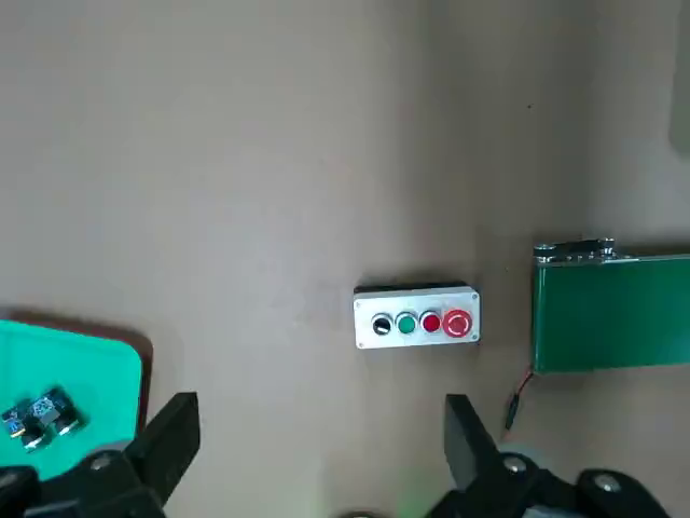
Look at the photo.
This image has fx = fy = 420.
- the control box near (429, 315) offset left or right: right: 4.4in
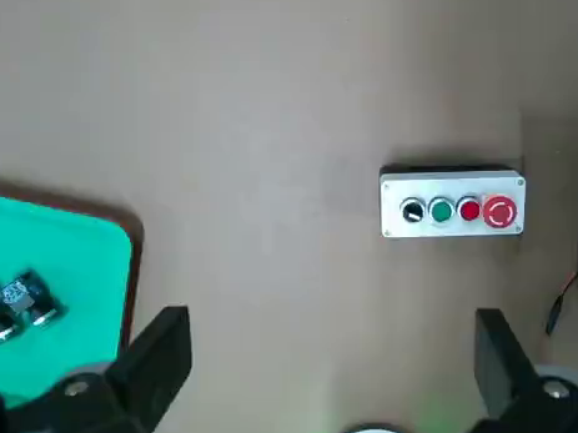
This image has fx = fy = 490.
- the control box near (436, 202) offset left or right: right: 3.5in
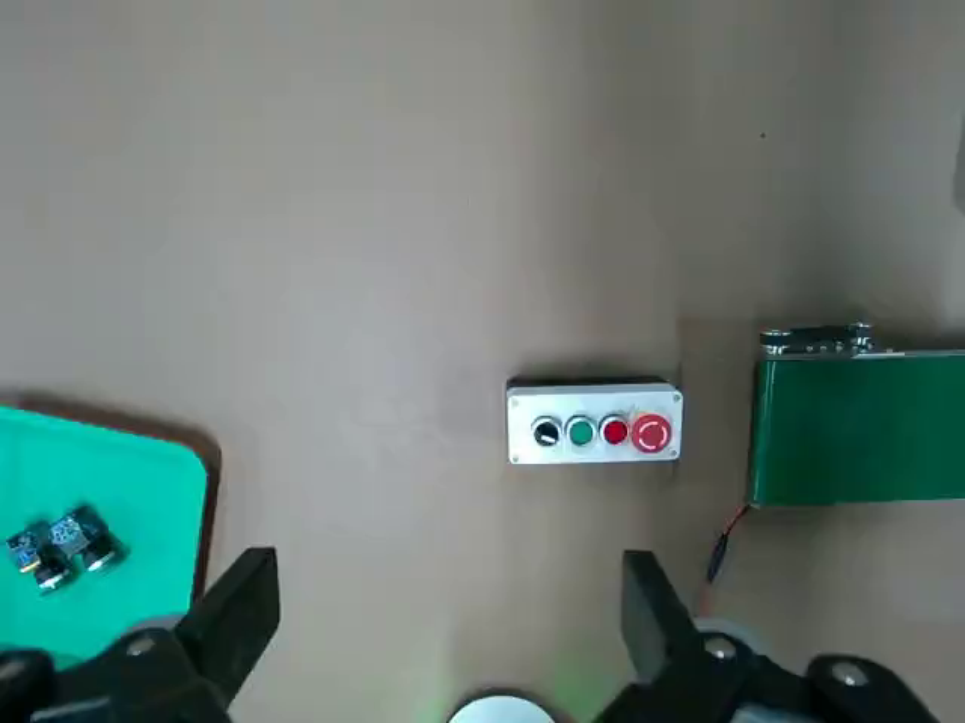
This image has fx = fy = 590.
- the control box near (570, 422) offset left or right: right: 3.3in
